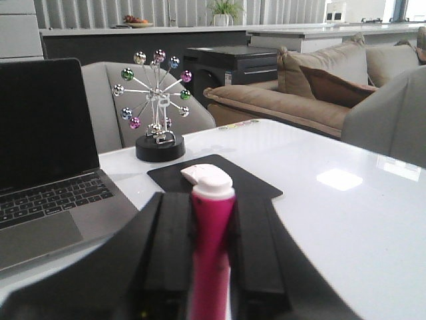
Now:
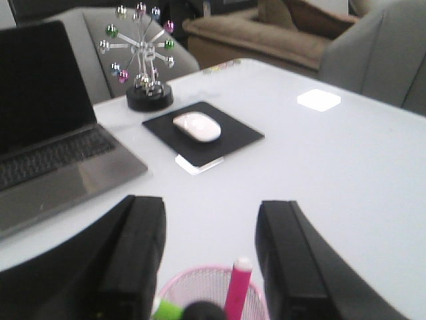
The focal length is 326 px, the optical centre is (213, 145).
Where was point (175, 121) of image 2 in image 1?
[183, 170]
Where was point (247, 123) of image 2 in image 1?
[263, 177]
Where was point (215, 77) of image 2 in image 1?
[231, 133]
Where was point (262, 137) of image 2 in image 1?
[280, 194]
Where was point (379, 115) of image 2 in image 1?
[415, 177]
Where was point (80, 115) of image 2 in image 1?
[82, 158]
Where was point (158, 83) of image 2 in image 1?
[170, 132]
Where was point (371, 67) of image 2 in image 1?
[398, 133]
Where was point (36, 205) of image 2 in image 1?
[8, 251]
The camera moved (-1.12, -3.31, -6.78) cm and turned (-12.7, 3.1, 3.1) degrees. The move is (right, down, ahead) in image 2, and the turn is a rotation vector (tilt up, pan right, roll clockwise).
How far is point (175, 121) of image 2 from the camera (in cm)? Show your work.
Match in image 1: (183, 170)
Lens distortion: small
Corrected for the turn = (183, 170) rotated by (12.7, -3.1, -3.1) degrees = (164, 99)
Shift in y = 99 − 121 = -22 px
Pixels from centre = 99 − 145 = -46 px
Depth = (focal length × move down − pixels from centre × move ahead) ÷ shift = (326 × (-3.31) − (-46) × (-6.78)) ÷ (-22) = (-1079.06 − 311.88) ÷ (-22) = -1390.94 ÷ (-22) = 63.2 cm
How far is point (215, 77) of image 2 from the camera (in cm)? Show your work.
Match in image 1: (231, 133)
Lens distortion: small
Corrected for the turn = (231, 133) rotated by (12.7, -3.1, -3.1) degrees = (211, 58)
Shift in y = 58 − 77 = -19 px
Pixels from centre = 58 − 145 = -87 px
Depth = (focal length × move down − pixels from centre × move ahead) ÷ shift = (326 × (-3.31) − (-87) × (-6.78)) ÷ (-19) = (-1079.06 − 589.86) ÷ (-19) = -1668.92 ÷ (-19) = 87.8 cm
